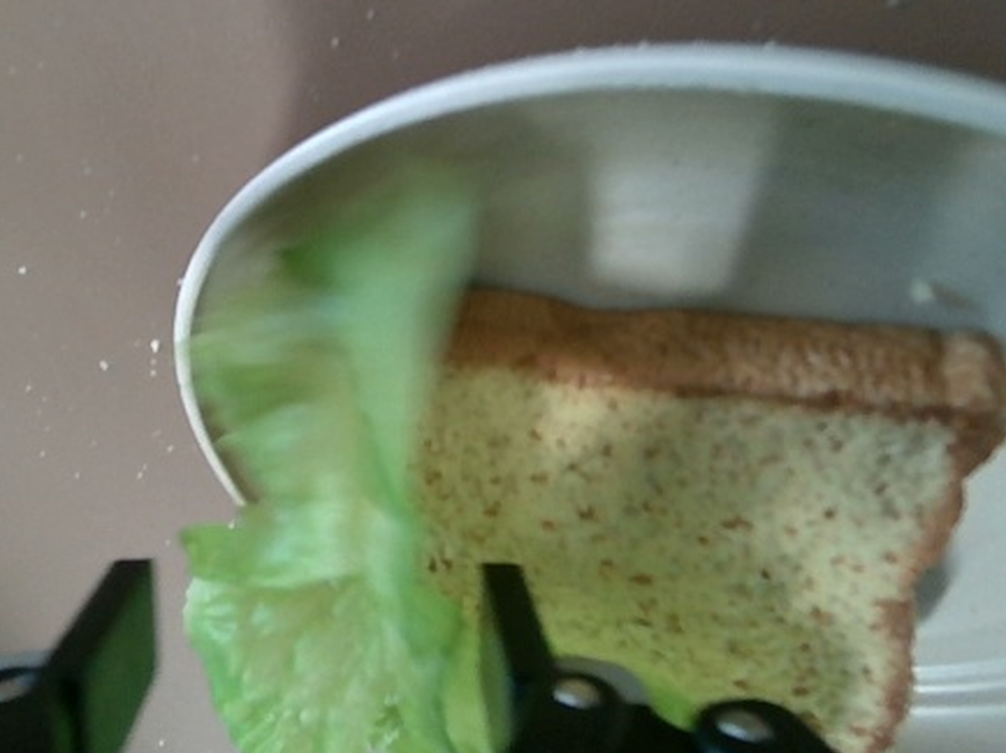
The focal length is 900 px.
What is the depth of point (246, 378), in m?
0.158
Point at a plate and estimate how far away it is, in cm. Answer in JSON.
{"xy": [810, 184], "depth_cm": 11.9}
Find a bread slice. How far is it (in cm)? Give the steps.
Location: (724, 492)
Endpoints: (439, 378), (939, 556)
Size in the image = sqrt((939 - 439)^2 + (556 - 378)^2) = 531 px
Actual size: about 8.2 cm
Distance = focal length * actual size / size in the image = 900 * 8.2 / 531 = 13.9 cm
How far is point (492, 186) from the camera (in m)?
0.139
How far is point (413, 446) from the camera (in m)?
0.164
